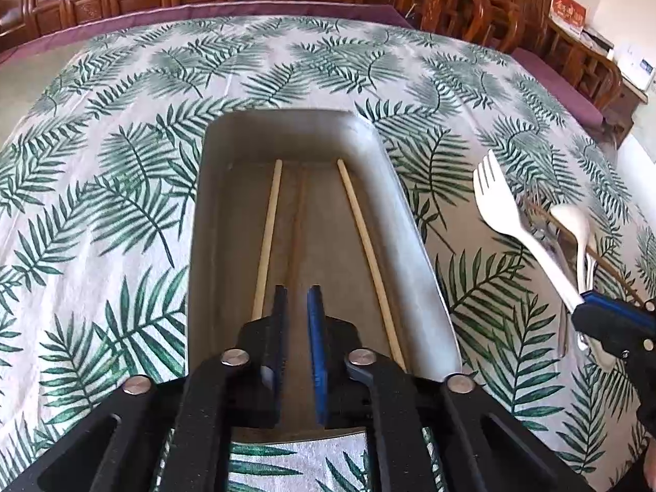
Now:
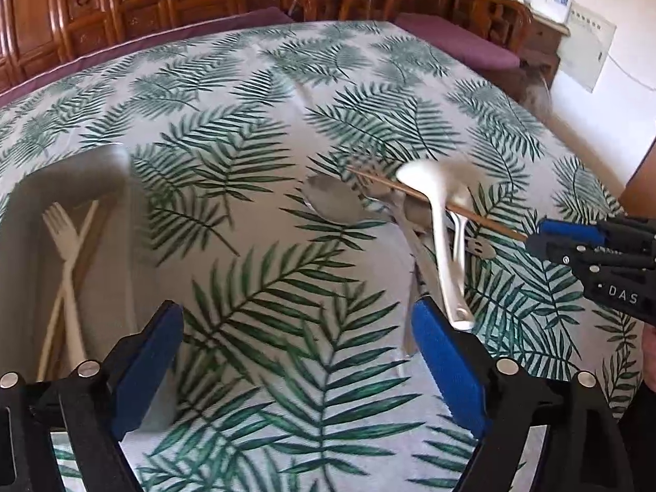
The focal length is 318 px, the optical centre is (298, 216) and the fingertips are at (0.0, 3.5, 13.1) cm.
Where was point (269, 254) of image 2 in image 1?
[477, 258]
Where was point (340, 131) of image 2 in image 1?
[506, 160]
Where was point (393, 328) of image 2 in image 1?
[553, 334]
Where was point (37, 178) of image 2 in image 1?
[238, 118]
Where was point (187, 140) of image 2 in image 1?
[381, 127]
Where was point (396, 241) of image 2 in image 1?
[549, 265]
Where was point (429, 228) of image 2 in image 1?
[571, 261]
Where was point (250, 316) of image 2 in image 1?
[469, 309]
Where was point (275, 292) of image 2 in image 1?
[484, 291]
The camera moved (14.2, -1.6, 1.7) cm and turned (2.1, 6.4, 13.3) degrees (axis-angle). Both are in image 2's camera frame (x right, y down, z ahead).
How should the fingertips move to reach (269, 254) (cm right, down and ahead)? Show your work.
Match in image 1: (477, 258)
Lens distortion: too large to triangulate
Depth ≈ 22.0 cm
Right of the camera = (x − centre x) × depth / focal length = (269 − 298) × 22.0 / 318 = -2.0 cm
Down from the camera = (y − centre y) × depth / focal length = (254 − 216) × 22.0 / 318 = 2.6 cm
Offset = (right, down, depth) − fingertips = (-2.0, 2.6, 22.0) − (0.0, 3.5, 13.1) = (-2.0, -0.9, 8.9) cm
Between the fingers? no
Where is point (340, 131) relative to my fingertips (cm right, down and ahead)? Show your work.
Match in image 1: (506, 160)
Lens distortion: too large to triangulate
Depth ≈ 31.7 cm
Right of the camera ≈ 4.3 cm
Down from the camera ≈ -8.7 cm
Offset = (right, down, depth) − fingertips = (4.3, -8.7, 31.7) − (0.0, 3.5, 13.1) = (4.3, -12.2, 18.6) cm
Between the fingers? no
